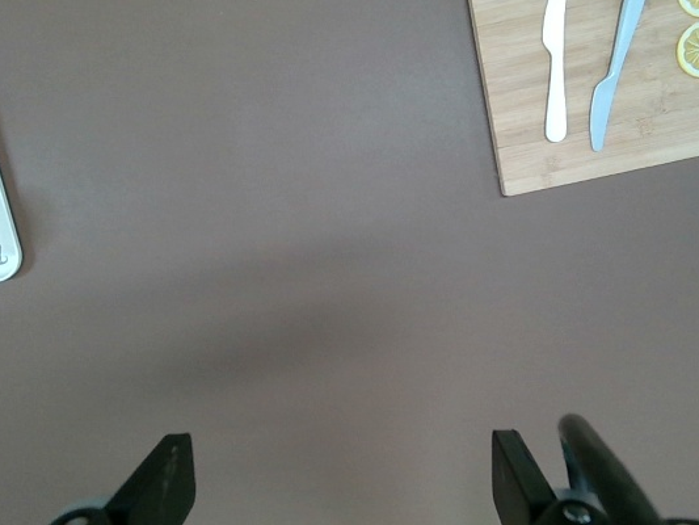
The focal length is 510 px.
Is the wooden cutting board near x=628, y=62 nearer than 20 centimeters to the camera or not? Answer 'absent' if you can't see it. no
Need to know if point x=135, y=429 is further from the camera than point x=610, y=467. yes
